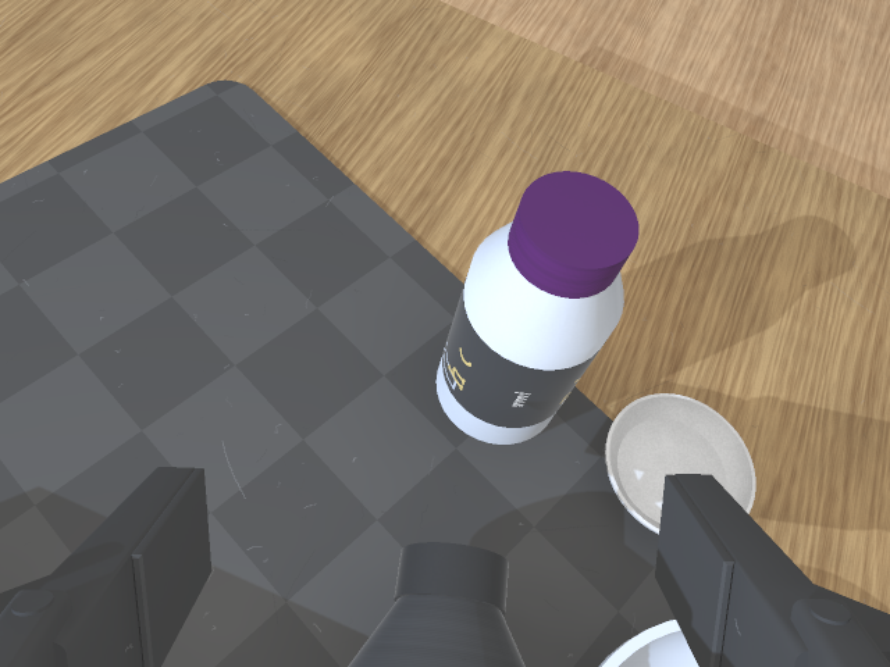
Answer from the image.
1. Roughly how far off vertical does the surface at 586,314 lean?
26 deg.
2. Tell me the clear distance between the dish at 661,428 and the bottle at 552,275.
1.8 centimeters.
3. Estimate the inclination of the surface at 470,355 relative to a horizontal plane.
90 deg.
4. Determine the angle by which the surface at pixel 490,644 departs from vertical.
52 deg.
